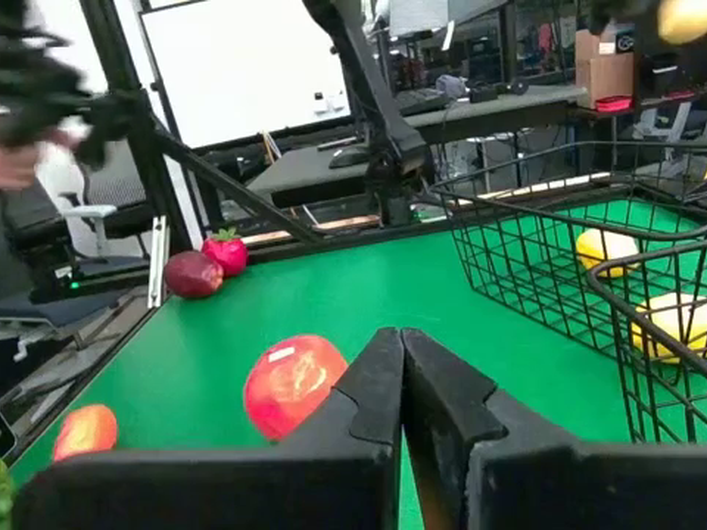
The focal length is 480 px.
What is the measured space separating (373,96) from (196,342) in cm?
41.6

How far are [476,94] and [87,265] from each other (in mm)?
1046

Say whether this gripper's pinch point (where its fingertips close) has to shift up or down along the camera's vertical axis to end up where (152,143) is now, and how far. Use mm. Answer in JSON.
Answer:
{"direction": "up", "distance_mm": 191}

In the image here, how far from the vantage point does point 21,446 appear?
0.42 metres

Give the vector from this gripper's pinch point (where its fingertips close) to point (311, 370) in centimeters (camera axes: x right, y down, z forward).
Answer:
(-4.0, 5.4, 22.1)

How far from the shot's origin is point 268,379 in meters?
0.33

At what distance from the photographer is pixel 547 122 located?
1.21 m

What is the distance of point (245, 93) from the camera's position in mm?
3268

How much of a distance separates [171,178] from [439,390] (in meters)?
0.72

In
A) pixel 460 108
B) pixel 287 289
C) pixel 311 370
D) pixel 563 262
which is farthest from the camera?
pixel 460 108

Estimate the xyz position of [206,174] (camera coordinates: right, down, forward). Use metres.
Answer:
(-0.224, -0.138, 0.733)

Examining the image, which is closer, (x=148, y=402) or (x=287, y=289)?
(x=148, y=402)

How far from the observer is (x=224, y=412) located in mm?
414

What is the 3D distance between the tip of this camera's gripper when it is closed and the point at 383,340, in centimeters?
1.5

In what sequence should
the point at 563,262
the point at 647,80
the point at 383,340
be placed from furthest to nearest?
1. the point at 647,80
2. the point at 563,262
3. the point at 383,340

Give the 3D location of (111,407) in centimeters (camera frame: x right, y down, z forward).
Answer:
(-23.3, 13.7, 45.9)

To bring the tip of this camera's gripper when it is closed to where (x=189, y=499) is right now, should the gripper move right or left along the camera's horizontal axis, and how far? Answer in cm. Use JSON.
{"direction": "left", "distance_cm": 2.3}

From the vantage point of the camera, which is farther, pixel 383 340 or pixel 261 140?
pixel 261 140

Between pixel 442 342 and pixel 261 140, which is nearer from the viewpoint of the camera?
pixel 442 342

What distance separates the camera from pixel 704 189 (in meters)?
0.62

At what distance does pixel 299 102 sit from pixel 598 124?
1.91m

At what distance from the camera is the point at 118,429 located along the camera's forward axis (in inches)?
16.58

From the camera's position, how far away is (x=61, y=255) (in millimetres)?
725

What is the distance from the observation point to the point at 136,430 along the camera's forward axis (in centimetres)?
41.3

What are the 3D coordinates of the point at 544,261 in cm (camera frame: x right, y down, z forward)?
(22.9, -0.4, 57.3)

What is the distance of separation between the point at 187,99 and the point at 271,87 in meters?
0.59

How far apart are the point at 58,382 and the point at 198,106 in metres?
3.12
